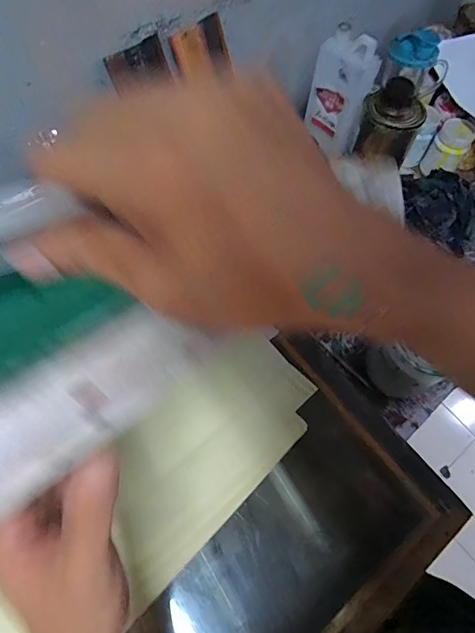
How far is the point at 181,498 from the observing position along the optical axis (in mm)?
410

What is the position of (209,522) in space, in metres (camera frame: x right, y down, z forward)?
(-0.028, 0.204, 0.408)

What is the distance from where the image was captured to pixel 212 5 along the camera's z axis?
23.46 inches

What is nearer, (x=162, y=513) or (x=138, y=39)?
(x=162, y=513)

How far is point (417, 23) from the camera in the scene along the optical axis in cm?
93.4

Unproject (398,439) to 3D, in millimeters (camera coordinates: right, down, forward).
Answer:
(179, 137, 458)

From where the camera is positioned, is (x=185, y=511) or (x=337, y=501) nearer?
(x=185, y=511)

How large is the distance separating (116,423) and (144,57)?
0.584 metres

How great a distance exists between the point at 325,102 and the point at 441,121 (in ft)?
0.740

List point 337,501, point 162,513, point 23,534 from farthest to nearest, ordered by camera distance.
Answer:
1. point 337,501
2. point 162,513
3. point 23,534

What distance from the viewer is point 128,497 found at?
404mm

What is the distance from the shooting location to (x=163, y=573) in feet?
1.282

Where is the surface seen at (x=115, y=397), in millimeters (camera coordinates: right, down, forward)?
(-48, 32, 161)

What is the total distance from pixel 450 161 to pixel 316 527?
68.6 cm

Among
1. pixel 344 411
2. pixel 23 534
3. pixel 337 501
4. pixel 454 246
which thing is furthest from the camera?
pixel 454 246

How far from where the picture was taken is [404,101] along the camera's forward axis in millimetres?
697

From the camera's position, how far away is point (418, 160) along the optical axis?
2.685ft

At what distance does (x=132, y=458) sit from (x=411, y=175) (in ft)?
2.493

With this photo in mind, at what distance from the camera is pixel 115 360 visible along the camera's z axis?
0.517 ft

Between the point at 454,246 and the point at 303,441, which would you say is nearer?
the point at 303,441

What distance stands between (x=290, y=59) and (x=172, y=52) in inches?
11.91

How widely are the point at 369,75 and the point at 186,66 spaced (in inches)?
11.73

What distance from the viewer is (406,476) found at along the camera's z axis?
1.464 feet
